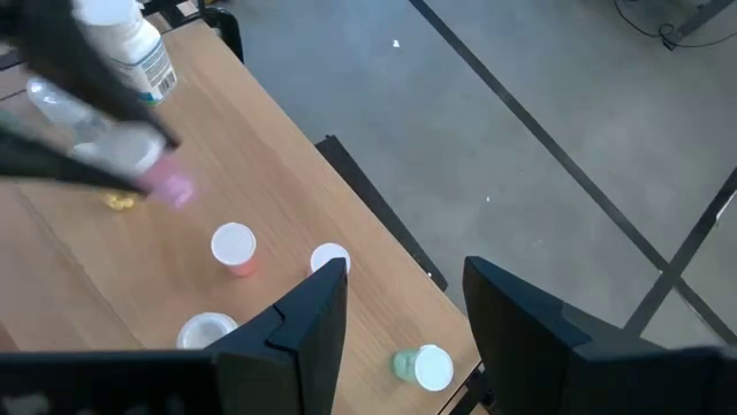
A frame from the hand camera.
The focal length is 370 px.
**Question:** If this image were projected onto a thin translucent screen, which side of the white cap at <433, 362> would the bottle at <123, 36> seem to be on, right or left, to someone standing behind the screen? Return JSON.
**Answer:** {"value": "right"}

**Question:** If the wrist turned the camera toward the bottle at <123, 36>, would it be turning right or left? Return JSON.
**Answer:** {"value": "left"}

